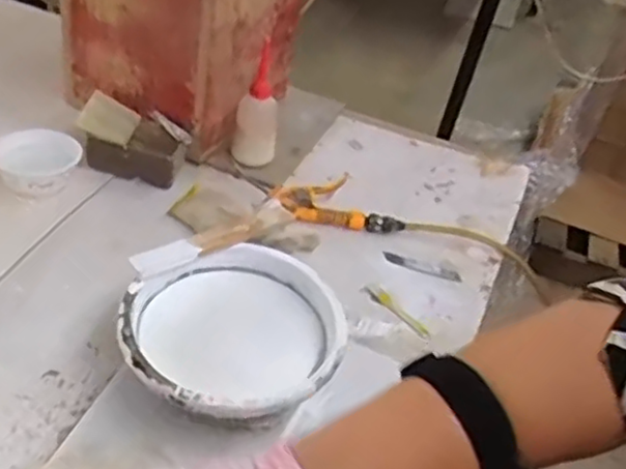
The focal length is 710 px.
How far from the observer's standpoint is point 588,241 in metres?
1.994

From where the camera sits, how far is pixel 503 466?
0.335 m

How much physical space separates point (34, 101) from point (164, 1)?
11.81 inches

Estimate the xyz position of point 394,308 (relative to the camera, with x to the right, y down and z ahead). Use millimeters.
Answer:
(96, 93, 871)

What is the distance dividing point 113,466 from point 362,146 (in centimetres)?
69.5

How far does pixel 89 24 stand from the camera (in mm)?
1005

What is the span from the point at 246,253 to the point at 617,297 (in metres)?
0.483

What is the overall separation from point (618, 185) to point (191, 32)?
171.2 cm

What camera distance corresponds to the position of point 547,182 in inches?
83.43

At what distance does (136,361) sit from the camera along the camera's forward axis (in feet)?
2.129

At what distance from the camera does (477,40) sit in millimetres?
1698

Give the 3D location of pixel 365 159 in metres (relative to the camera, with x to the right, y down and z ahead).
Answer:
(0.077, -0.111, 1.136)

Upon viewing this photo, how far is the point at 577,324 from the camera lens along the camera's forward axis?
0.356 m

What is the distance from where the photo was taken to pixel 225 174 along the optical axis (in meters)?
1.004

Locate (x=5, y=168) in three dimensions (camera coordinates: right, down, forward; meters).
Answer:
(-0.397, -0.083, 0.906)

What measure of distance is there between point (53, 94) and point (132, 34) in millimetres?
204

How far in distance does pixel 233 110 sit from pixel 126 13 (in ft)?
0.620

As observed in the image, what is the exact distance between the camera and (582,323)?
1.166ft
